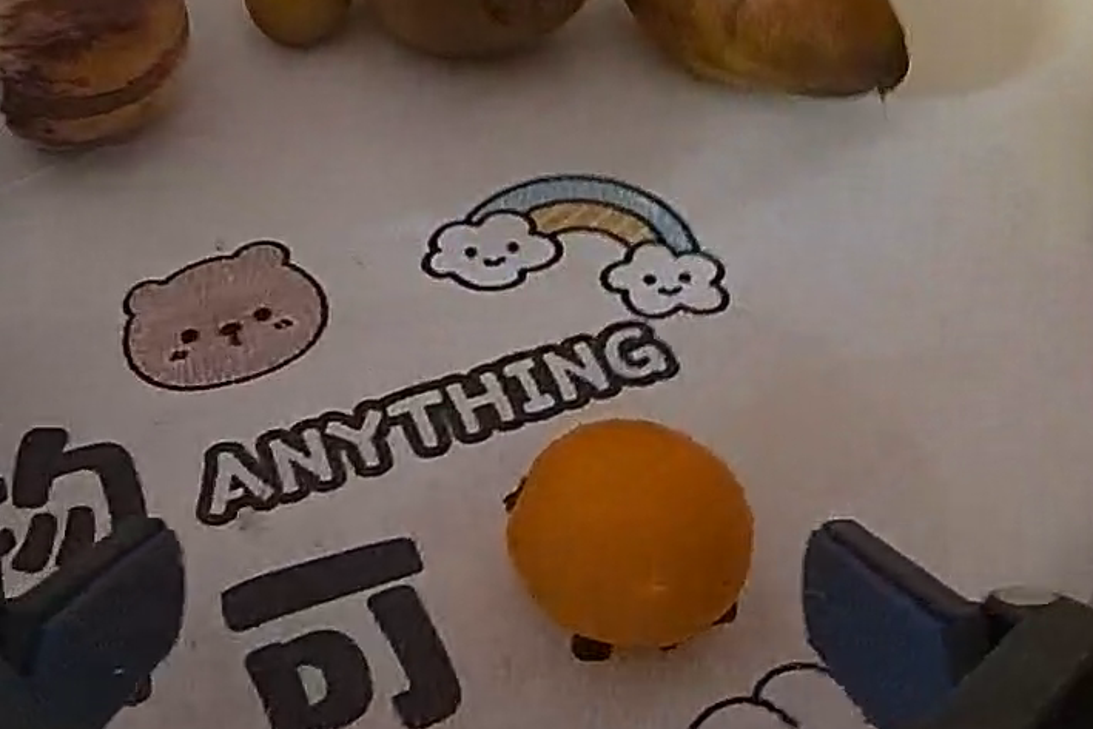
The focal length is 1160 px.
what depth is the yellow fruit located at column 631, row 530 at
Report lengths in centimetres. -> 16.4 cm
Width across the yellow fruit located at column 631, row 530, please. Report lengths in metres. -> 0.037 m
